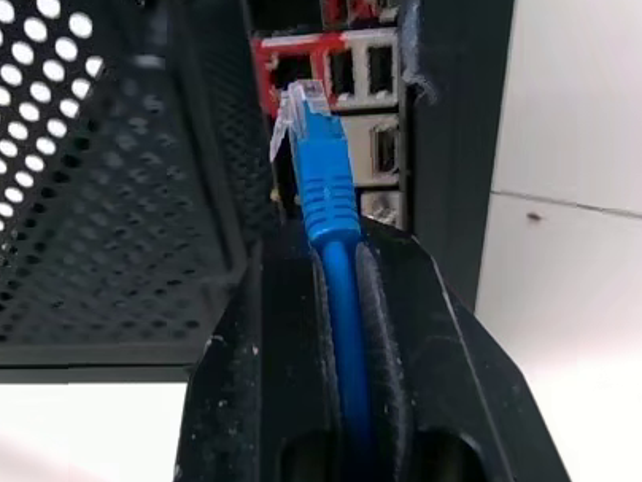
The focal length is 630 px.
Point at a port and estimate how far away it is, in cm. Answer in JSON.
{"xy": [379, 54], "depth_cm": 14.1}
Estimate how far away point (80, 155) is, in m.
0.161
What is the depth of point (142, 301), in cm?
19.9
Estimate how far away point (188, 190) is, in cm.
16.7
